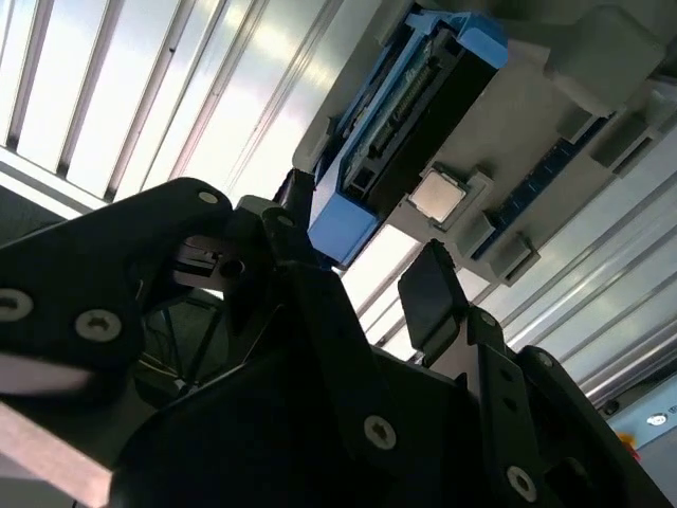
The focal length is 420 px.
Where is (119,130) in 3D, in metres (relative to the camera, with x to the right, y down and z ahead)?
(-0.167, -0.093, 0.319)

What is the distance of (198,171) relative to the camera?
1.096 ft

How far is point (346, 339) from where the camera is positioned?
0.079 metres

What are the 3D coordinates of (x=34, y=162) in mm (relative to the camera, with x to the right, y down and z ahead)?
(-245, -73, 336)

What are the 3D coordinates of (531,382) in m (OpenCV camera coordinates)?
(0.051, 0.034, 0.109)

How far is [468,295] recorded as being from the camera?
0.383m

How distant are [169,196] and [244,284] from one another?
0.089ft

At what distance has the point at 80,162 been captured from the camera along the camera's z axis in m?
0.334

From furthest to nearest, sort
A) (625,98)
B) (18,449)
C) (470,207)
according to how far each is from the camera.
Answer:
(470,207), (625,98), (18,449)

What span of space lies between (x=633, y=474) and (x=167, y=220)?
4.40 inches

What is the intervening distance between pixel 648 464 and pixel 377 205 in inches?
19.07

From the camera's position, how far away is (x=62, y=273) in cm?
6.7

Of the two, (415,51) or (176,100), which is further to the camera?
(176,100)

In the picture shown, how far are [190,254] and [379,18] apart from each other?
0.237m

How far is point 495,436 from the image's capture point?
2.93 inches

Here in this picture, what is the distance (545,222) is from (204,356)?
122.5 cm

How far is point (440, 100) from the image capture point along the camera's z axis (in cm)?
14.7

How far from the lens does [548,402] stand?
0.104 meters

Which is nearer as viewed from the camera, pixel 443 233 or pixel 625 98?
pixel 625 98

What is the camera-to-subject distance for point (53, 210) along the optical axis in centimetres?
35.4

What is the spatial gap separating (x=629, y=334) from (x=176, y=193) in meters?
0.445

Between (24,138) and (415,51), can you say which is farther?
(24,138)

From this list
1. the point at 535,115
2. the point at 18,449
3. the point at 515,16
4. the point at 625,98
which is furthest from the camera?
the point at 535,115
